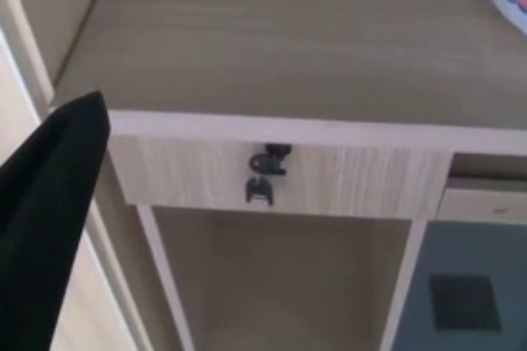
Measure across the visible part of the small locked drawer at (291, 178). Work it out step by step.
Real size ≈ 29.1 cm
Opposite edges: (118, 169), (443, 186)
Apparent size = sqrt((443 - 118)^2 + (186 - 169)^2) = 325 px
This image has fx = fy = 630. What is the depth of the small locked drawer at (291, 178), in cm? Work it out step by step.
Depth = focal length * real size / apparent size = 630 * 29.1 / 325 = 56.4 cm
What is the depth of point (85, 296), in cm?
67.4
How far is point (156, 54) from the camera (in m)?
0.53
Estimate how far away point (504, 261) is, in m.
1.16
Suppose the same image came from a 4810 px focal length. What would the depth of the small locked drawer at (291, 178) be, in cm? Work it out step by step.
Depth = focal length * real size / apparent size = 4810 * 29.1 / 325 = 430.7 cm
